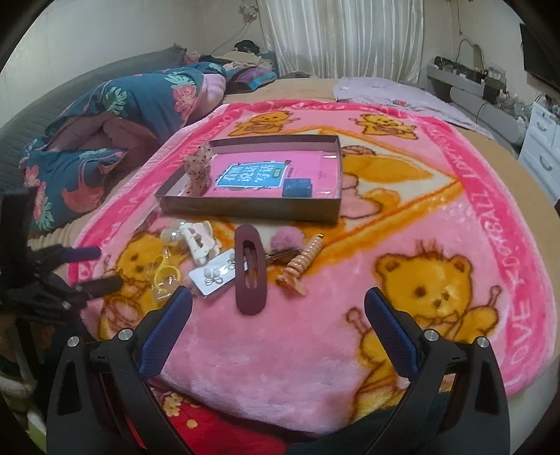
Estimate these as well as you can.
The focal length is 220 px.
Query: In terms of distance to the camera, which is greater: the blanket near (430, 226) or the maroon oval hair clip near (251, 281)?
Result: It's the blanket.
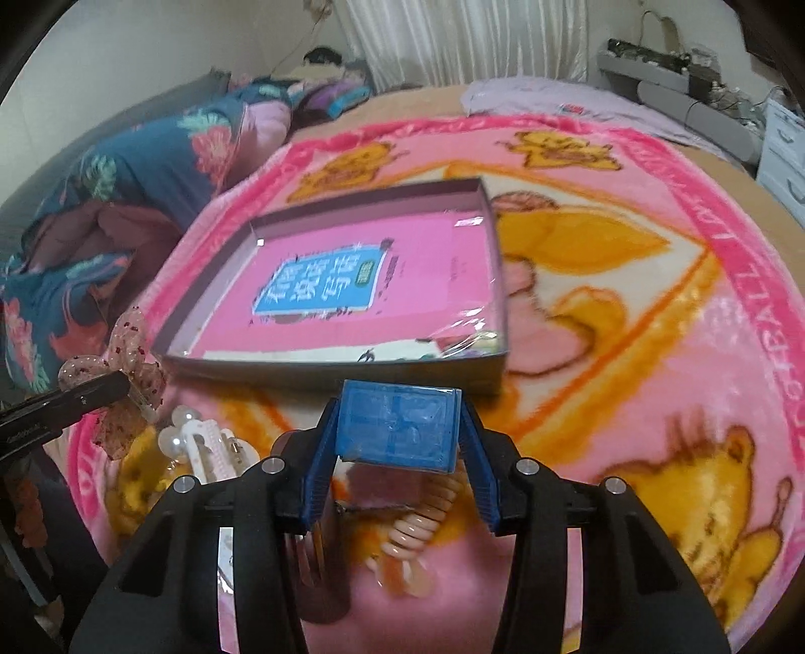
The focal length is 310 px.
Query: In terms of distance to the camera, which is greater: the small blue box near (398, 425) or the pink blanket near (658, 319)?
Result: It's the pink blanket.
